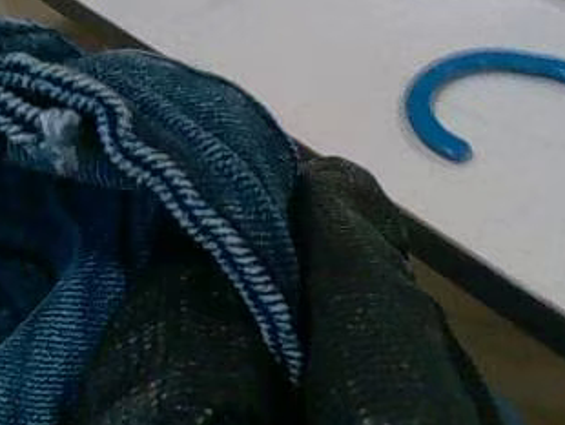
### How far does the spot at pixel column 236, row 190 lie from the point of view of this shot?
The spot at pixel column 236, row 190 lies at roughly 0.067 metres from the camera.

### distance from camera to the spot at pixel column 35, row 104?
In camera coordinates, the spot at pixel column 35, row 104 has a depth of 0.068 metres.

### Range to the spot at pixel column 71, row 349?
The distance from the camera to the spot at pixel column 71, row 349 is 0.076 metres.

### what's the real distance the spot at pixel column 71, row 349 to the spot at pixel column 325, row 248
The segment joining the spot at pixel column 71, row 349 and the spot at pixel column 325, row 248 has a length of 0.029 metres.

### How far from the camera would you say the spot at pixel column 230, row 245 is?
Relative to the camera, the spot at pixel column 230, row 245 sits at a depth of 0.064 metres.

